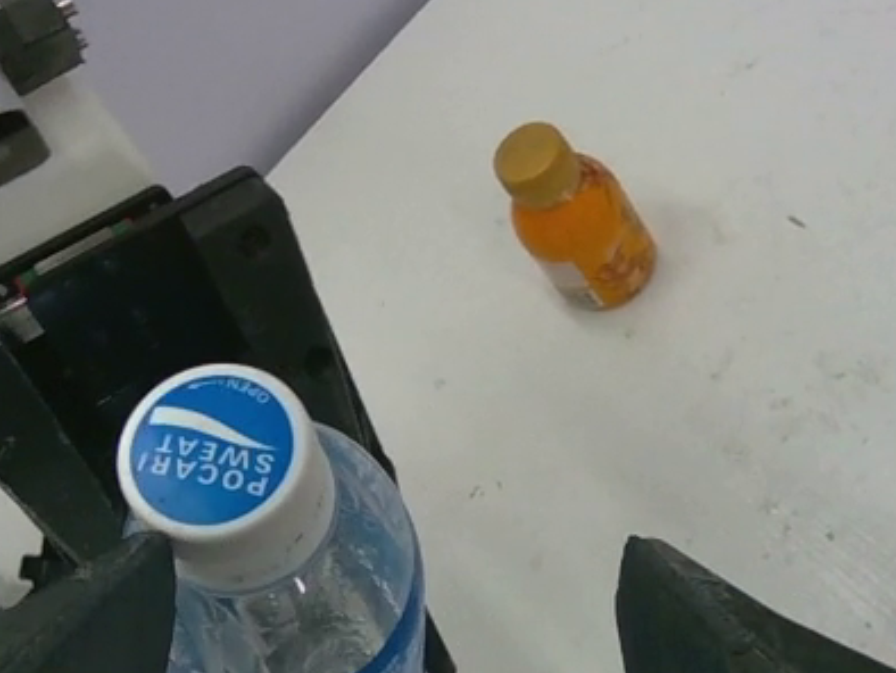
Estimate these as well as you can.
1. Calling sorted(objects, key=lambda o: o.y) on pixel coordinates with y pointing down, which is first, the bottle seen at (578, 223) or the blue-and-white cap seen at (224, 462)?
the bottle
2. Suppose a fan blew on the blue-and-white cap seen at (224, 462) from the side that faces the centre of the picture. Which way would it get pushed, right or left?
left
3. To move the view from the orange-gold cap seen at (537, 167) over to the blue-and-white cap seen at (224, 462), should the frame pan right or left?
left
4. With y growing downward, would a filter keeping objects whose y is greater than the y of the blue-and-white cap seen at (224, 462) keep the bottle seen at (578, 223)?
no
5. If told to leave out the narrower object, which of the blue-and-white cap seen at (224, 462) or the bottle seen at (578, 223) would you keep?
the bottle
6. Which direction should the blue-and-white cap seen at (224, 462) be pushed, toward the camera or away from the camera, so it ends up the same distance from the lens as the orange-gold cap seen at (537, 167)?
away from the camera
